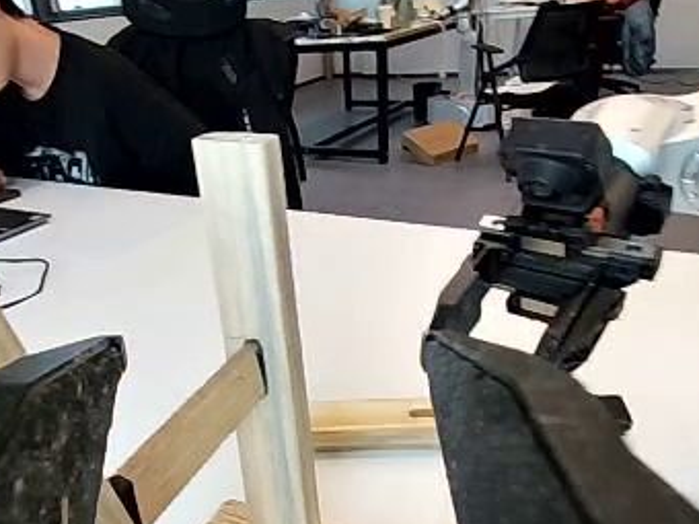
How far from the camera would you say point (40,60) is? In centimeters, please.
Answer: 94.8 cm
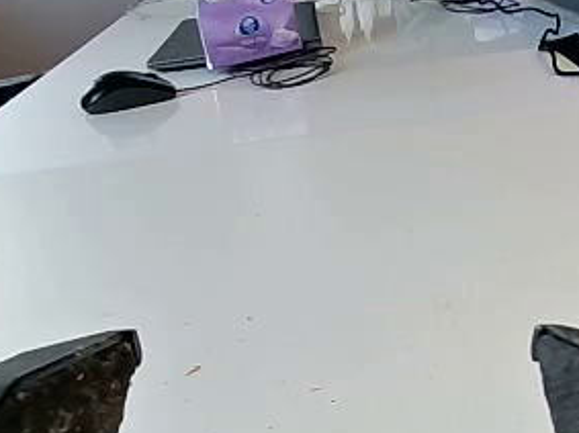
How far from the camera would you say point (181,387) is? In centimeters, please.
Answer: 28.9 cm
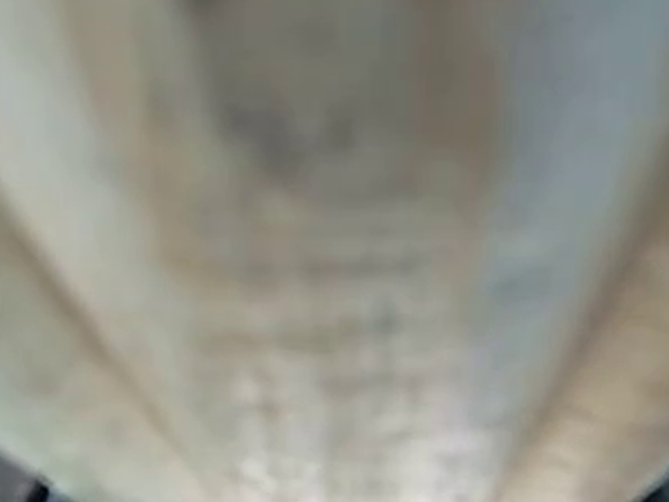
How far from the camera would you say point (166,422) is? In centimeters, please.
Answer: 5.9 cm
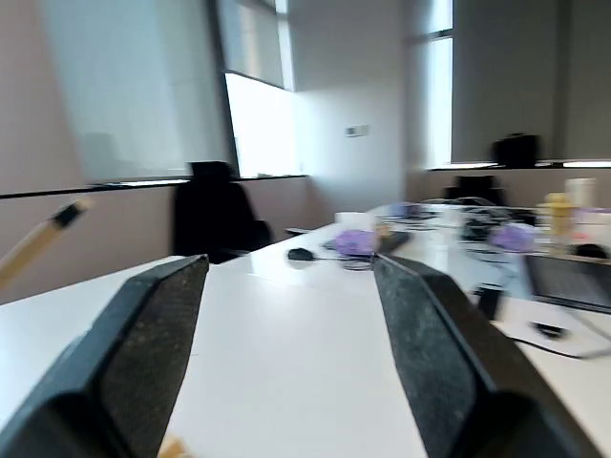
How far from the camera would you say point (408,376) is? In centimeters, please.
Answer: 7.6 cm
